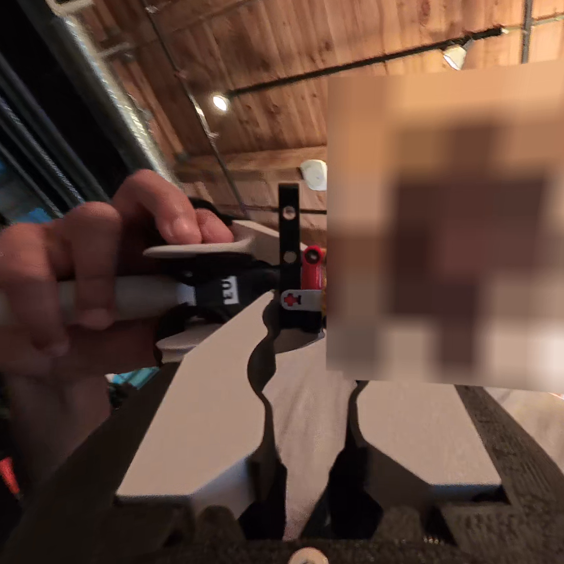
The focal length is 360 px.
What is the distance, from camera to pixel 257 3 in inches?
116.01

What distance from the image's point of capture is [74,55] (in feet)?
10.91

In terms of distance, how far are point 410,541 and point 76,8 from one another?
4011 millimetres

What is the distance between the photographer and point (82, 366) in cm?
21.9

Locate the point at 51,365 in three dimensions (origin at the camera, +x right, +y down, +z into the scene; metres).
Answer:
(-0.129, 0.051, 0.215)

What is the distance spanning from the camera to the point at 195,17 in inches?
114.69

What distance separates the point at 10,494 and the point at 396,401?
1.215ft

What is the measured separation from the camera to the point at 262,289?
0.27 m

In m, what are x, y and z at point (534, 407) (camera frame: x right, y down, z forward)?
(0.222, 0.112, 0.281)

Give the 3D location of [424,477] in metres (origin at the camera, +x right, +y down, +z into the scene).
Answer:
(0.026, 0.036, 0.059)

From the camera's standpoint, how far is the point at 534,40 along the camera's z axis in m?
2.04

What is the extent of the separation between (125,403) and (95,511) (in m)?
0.03

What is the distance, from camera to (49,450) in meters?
0.27

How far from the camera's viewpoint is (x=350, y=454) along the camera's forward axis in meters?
0.07

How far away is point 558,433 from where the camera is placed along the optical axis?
10.19 inches
